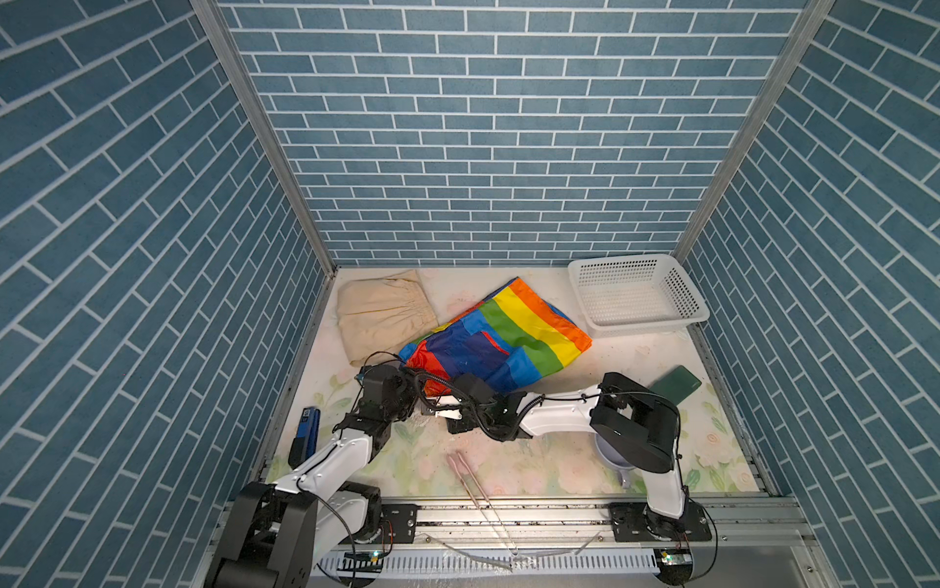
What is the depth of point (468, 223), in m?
1.141
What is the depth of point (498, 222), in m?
1.138
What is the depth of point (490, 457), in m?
0.847
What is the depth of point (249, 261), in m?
0.857
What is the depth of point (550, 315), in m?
1.089
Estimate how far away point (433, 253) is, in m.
1.240
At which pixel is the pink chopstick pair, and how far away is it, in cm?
(467, 468), 79.8 cm
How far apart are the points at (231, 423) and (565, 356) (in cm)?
81.1
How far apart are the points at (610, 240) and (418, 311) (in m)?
0.668
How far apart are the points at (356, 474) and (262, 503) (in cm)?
39.3
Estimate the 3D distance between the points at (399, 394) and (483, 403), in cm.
20.4
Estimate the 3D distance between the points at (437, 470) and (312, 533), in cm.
40.9
